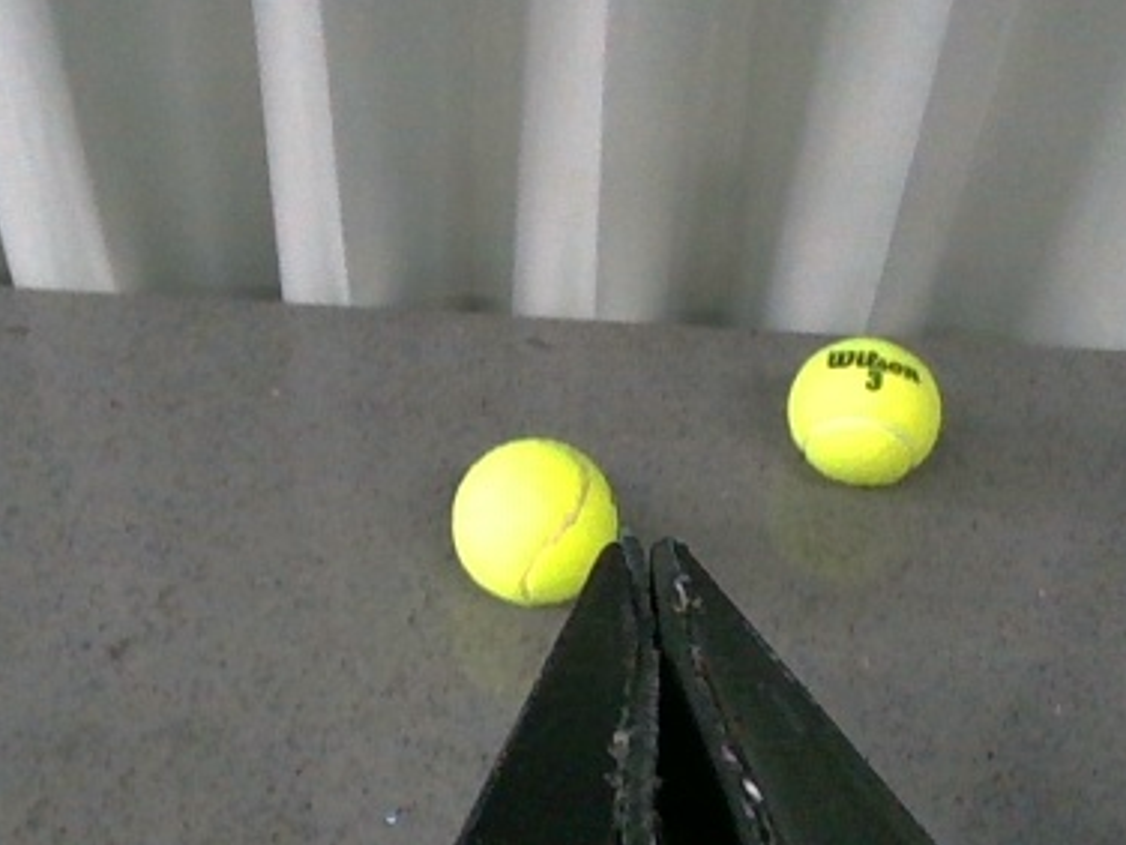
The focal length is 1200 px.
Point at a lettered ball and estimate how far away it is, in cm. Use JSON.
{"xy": [866, 409], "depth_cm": 53.4}
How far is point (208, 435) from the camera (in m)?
0.577
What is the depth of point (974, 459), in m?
0.593
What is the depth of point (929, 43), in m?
0.566
